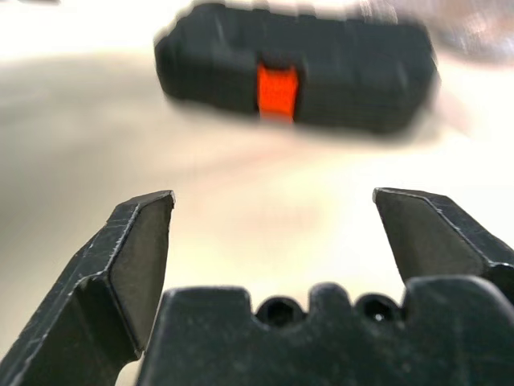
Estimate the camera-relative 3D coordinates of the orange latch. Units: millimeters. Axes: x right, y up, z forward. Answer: 16, 75, 225
